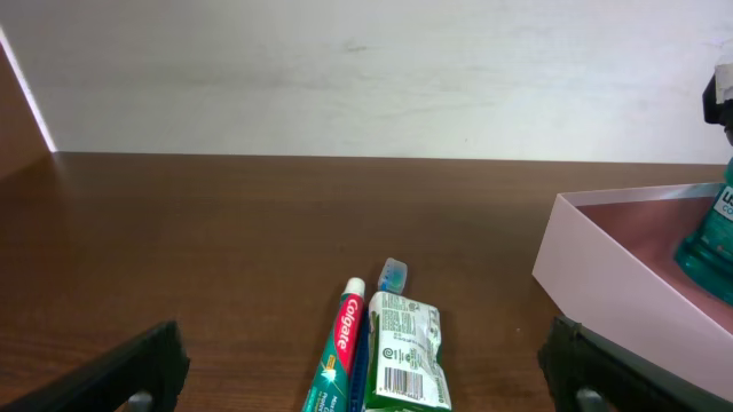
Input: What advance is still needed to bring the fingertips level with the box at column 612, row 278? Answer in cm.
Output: 14.1 centimetres
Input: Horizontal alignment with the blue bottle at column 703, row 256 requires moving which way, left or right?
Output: right
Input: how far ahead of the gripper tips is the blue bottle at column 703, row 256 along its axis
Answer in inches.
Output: 8.9 inches
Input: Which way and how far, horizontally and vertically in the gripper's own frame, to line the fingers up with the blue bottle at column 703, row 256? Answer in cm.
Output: 32.2 centimetres to the right, 12.5 centimetres down
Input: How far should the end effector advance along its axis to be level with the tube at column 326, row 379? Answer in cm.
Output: 10.3 centimetres
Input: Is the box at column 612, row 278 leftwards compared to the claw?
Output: no
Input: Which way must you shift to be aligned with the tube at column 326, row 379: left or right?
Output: left
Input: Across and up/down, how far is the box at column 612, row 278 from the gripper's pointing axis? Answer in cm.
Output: 17.3 centimetres to the right, 8.7 centimetres down
